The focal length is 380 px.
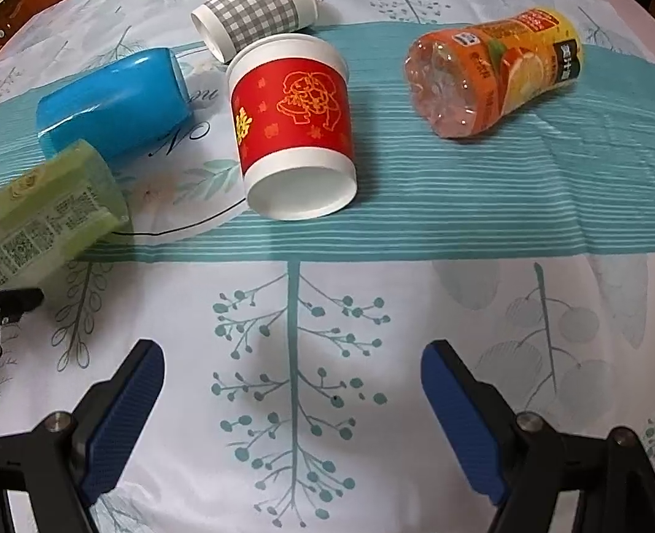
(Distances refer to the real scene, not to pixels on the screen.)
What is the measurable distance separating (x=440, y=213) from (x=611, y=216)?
0.386ft

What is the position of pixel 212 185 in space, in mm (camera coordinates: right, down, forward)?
(-68, -48, 212)

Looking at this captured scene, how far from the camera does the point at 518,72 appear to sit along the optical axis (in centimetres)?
17.1

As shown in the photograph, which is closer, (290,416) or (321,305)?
(290,416)

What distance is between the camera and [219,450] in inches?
5.90

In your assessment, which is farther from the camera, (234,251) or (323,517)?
(234,251)

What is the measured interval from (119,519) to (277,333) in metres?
0.128

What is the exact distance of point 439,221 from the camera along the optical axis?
0.627 feet

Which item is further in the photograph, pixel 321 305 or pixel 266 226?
pixel 266 226

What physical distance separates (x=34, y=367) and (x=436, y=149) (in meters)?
0.277

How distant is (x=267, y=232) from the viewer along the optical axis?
19.6 centimetres

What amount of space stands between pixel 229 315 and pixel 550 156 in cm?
21.3

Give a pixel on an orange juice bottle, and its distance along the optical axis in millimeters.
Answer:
[494,71], 164 millimeters

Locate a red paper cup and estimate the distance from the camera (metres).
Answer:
(291, 126), 0.153 metres

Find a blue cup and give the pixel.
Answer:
[120, 107]

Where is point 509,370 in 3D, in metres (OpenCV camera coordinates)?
(0.085, 0.049, 0.156)

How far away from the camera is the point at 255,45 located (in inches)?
6.44

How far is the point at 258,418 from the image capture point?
0.512 feet

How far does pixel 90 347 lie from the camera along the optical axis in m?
0.173

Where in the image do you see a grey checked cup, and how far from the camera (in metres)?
(258, 6), 0.224 metres

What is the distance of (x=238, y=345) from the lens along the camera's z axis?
171 millimetres
